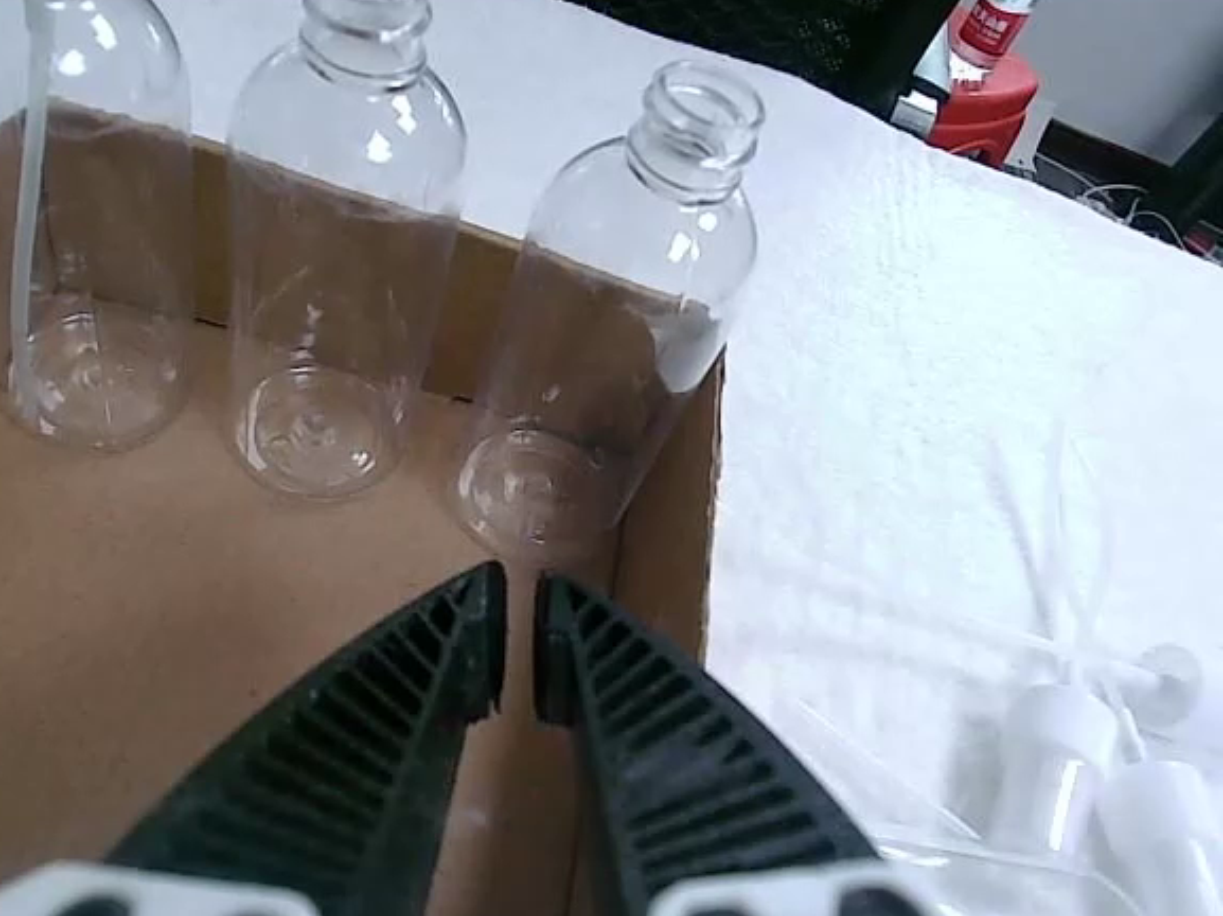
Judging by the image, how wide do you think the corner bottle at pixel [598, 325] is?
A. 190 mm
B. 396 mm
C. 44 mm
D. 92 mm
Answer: C
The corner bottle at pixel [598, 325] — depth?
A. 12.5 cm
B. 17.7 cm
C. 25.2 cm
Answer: B
